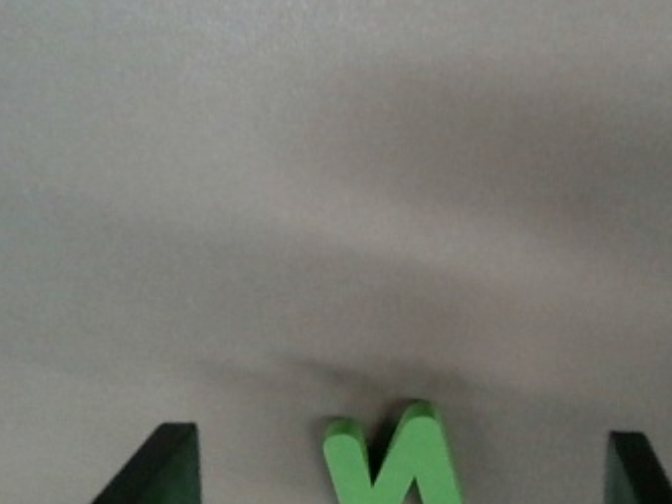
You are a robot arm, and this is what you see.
<question>Say the depth of pixel (179, 365).
(A) 0.580 m (B) 0.126 m (C) 0.210 m (D) 0.349 m</question>
<answer>C</answer>
<question>Looking at this photo, what's the depth of pixel (484, 152)?
(A) 0.548 m (B) 0.318 m (C) 0.945 m (D) 0.184 m</question>
<answer>D</answer>
<question>Give me the range from the camera to pixel (472, 79).
(A) 0.085 m (B) 0.180 m</question>
<answer>B</answer>
